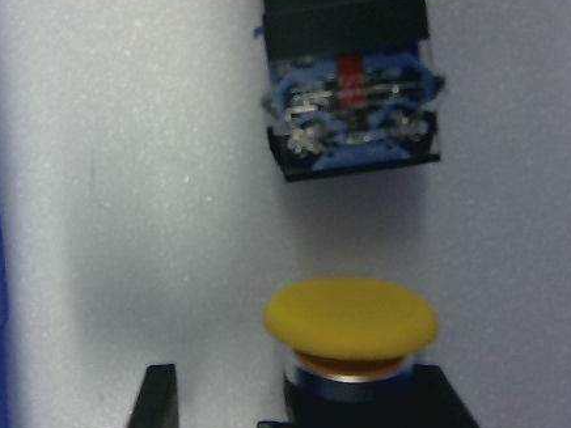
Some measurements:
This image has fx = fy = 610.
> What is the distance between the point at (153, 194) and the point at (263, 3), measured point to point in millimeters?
59
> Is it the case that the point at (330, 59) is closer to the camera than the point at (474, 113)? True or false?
true
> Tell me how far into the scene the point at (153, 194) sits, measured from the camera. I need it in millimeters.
154
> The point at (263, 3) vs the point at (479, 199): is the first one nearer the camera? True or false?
true
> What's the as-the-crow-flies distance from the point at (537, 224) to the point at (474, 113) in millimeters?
33
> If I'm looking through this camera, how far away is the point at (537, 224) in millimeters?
158
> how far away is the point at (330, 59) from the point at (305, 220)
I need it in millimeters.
50
